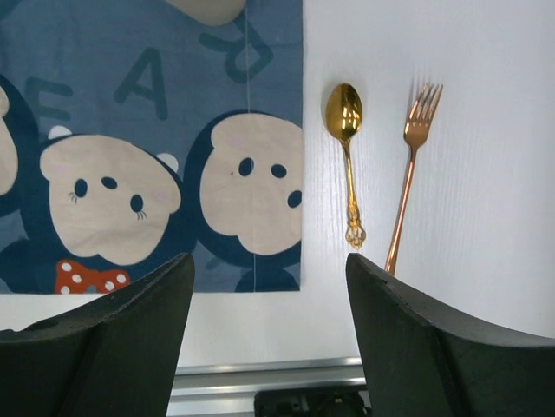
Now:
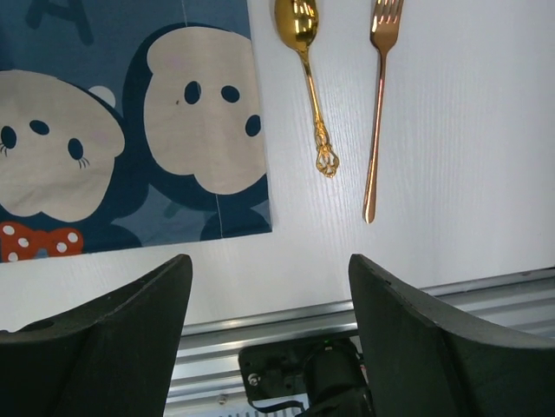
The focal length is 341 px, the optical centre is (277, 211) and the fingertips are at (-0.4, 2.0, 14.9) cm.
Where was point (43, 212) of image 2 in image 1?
[100, 254]
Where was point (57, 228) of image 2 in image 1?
[109, 269]
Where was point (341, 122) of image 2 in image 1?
[371, 203]
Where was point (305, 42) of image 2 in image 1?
[348, 135]
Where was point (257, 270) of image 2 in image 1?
[282, 323]
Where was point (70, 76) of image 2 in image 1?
[143, 144]
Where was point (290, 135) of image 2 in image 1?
[326, 208]
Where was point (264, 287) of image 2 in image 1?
[286, 338]
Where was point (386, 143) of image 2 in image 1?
[409, 224]
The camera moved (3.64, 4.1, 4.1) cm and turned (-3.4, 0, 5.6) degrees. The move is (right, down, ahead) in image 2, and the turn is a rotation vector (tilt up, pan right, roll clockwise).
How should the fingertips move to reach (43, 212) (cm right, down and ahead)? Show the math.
Same point in image 1: (100, 254)
Lens distortion: small
Corrected for the turn = (100, 254) rotated by (3.4, 0, -5.6) degrees = (105, 251)
Parallax in x = 105 − 43 = 62 px
Pixels from centre = 105 − 277 = -172 px
Depth = (focal length × move right − pixels from centre × move ahead) ÷ parallax = (341 × 3.64 − (-172) × 4.1) ÷ 62 = (1241.24 − (-705.2)) ÷ 62 = 1946.44 ÷ 62 = 31.4 cm
Right of the camera ≈ -21.9 cm
Down from the camera ≈ 0.1 cm
From the fingertips = (right, down, depth) − fingertips = (-21.9, 0.1, 31.4) − (-0.4, 2.0, 14.9) = (-21.5, -1.9, 16.5) cm
Between the fingers? no
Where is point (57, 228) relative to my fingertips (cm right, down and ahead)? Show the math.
Same point in image 1: (109, 269)
Lens distortion: small
Corrected for the turn = (109, 269) rotated by (3.4, 0, -5.6) degrees = (116, 264)
Parallax in x = 116 − 57 = 59 px
Pixels from centre = 116 − 277 = -161 px
Depth = (focal length × move right − pixels from centre × move ahead) ÷ parallax = (341 × 3.64 − (-161) × 4.1) ÷ 59 = (1241.24 − (-660.1)) ÷ 59 = 1901.34 ÷ 59 = 32.2 cm
Right of the camera ≈ -21.0 cm
Down from the camera ≈ 1.7 cm
From the fingertips = (right, down, depth) − fingertips = (-21.0, 1.7, 32.2) − (-0.4, 2.0, 14.9) = (-20.6, -0.3, 17.3) cm
Between the fingers? no
